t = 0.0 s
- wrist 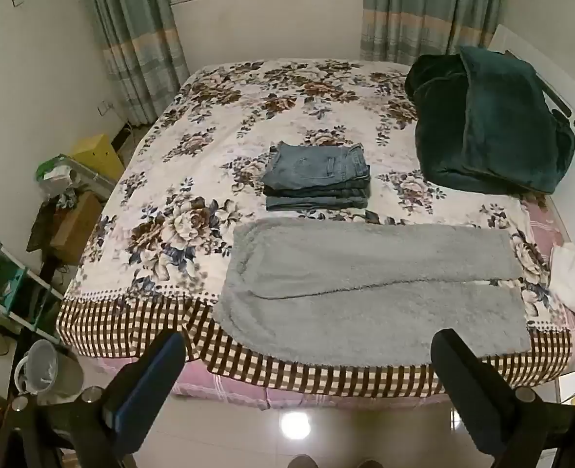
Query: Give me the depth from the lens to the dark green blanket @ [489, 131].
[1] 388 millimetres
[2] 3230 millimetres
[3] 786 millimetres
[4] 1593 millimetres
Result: 3
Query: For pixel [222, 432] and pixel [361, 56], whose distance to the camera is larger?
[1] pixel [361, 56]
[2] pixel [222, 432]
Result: 1
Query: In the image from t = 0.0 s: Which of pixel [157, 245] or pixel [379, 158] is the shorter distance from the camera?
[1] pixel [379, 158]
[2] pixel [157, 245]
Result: 2
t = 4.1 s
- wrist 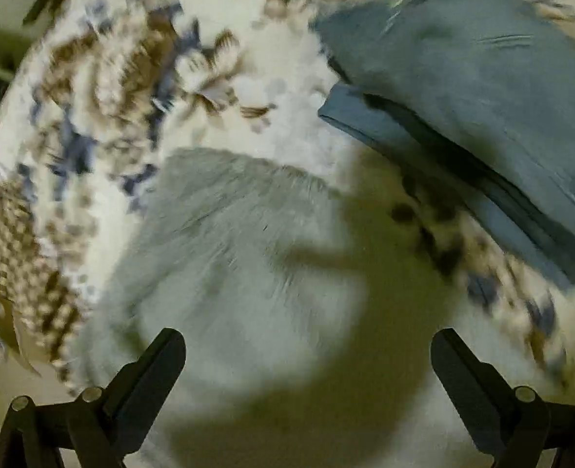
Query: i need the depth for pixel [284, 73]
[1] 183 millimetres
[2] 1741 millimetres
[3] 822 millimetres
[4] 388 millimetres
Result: 1
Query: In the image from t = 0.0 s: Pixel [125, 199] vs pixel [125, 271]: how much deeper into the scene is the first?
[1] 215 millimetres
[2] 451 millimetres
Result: 1
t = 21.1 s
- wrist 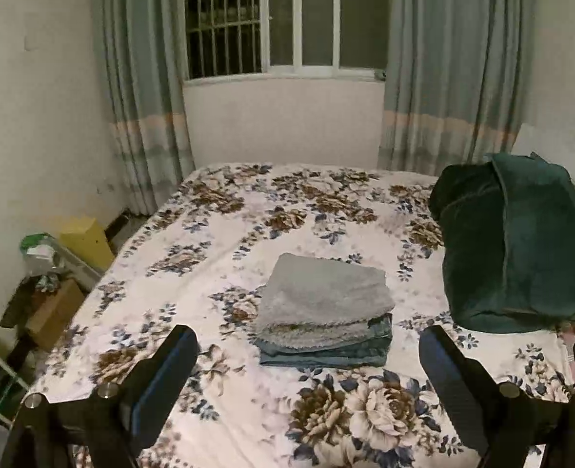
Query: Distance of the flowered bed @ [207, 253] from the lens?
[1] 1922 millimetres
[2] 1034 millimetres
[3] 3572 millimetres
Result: 2
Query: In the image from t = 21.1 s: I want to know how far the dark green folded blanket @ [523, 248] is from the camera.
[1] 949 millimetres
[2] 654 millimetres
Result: 2
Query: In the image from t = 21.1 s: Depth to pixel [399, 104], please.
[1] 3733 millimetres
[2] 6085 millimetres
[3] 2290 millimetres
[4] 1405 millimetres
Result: 4
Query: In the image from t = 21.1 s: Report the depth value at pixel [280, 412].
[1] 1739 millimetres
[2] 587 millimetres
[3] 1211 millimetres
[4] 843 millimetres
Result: 2
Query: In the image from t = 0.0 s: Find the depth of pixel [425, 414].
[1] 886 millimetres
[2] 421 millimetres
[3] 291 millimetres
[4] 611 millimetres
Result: 1
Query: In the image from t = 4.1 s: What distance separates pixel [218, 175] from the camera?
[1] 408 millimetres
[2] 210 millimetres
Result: 2
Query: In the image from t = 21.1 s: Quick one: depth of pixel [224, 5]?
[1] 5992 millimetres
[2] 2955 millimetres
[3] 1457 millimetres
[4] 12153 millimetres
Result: 3
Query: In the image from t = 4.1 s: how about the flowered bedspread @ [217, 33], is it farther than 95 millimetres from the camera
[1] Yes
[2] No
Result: 1
